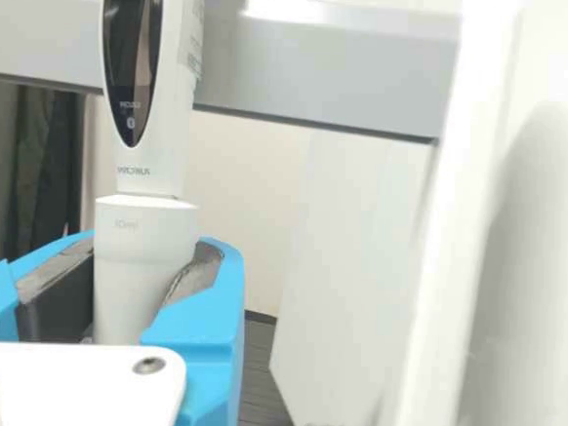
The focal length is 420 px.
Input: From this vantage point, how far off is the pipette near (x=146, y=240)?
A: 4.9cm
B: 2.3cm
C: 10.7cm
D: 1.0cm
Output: C
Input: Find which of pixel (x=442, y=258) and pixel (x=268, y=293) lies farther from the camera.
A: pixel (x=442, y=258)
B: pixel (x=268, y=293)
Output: B
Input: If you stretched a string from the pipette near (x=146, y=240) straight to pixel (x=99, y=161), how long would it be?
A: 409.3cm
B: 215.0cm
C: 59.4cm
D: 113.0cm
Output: D
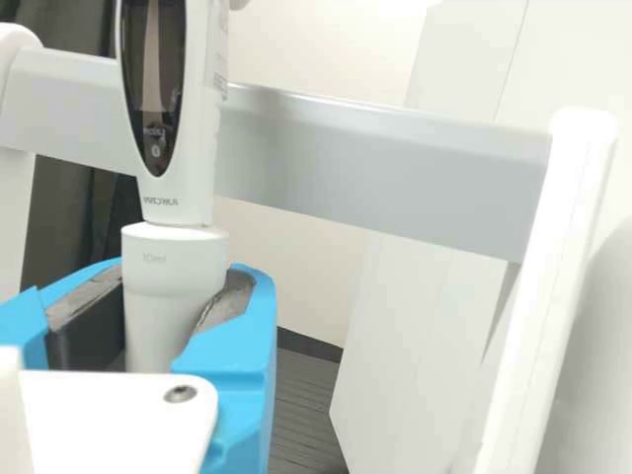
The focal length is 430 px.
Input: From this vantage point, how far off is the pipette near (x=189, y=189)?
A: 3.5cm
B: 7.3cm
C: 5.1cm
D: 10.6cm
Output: D
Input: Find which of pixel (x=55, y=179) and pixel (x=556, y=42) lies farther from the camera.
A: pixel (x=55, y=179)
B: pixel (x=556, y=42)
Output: A
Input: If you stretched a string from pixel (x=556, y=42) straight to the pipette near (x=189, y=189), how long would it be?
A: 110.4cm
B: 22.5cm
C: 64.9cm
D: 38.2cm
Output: B
